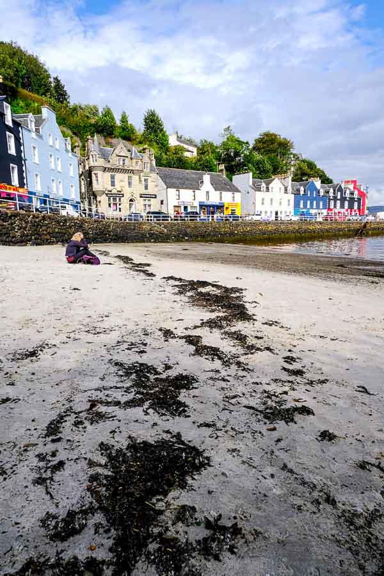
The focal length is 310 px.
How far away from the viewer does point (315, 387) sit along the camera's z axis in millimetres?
3066

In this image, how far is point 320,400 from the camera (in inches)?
112

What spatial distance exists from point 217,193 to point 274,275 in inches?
1863

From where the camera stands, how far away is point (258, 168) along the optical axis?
74.3 m

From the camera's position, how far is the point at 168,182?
50.2m

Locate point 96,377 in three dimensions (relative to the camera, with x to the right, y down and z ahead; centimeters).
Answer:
(-96, 89, 311)

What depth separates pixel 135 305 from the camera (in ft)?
18.5

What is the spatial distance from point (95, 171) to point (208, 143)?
4385 centimetres

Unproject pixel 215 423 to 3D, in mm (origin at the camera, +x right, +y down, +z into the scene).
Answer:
(185, 1071, 2461)

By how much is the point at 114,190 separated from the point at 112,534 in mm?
48652

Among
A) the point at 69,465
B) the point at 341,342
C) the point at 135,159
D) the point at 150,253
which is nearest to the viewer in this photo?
the point at 69,465

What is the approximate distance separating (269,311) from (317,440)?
135 inches

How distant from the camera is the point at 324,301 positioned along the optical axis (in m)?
6.52

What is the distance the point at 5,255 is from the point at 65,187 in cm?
2927

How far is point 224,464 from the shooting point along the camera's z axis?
6.71 feet

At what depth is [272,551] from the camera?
59.3 inches

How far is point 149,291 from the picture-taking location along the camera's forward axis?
22.2 ft

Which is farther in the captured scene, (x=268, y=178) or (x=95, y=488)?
(x=268, y=178)

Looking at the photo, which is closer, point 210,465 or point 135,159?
point 210,465

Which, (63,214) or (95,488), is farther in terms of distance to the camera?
(63,214)

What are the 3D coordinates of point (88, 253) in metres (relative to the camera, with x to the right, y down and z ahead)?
(-3.33, -1.10, 10.01)

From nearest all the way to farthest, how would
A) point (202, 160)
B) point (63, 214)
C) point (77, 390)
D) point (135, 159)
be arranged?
point (77, 390), point (63, 214), point (135, 159), point (202, 160)

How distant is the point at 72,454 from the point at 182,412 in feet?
2.91
